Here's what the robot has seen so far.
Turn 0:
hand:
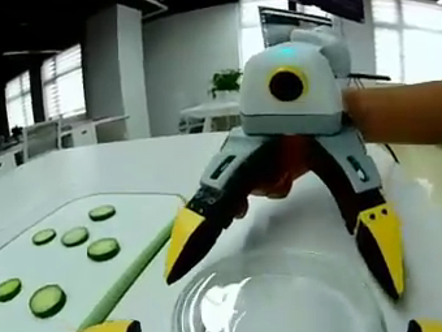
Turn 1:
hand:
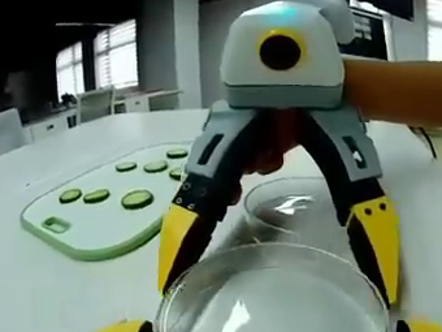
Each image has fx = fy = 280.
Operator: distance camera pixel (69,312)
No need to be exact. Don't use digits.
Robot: Thirteen centimetres.
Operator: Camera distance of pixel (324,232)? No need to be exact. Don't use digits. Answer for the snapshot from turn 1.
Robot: Eighteen centimetres.
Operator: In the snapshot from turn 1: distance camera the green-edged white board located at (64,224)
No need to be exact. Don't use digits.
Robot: Twenty-two centimetres.
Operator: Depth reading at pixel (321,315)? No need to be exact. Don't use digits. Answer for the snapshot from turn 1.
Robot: Eleven centimetres.
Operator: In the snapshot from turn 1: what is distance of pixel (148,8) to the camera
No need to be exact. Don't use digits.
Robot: Four hundred nine centimetres.
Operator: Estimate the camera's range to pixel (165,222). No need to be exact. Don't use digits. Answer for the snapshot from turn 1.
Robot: Fifteen centimetres.
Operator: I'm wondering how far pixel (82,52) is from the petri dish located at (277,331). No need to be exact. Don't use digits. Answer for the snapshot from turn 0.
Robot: Five hundred eleven centimetres.
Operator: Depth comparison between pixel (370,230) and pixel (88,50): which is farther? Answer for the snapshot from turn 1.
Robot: Pixel (88,50).
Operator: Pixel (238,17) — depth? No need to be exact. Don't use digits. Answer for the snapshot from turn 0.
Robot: Four hundred thirty-two centimetres.
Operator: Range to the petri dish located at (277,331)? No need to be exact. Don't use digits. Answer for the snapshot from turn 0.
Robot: Twelve centimetres.
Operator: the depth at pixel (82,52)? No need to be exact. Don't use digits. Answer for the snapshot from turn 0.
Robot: Four hundred eight centimetres.
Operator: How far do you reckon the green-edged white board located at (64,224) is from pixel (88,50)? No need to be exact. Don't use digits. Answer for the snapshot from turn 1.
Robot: Five hundred ninety-four centimetres.
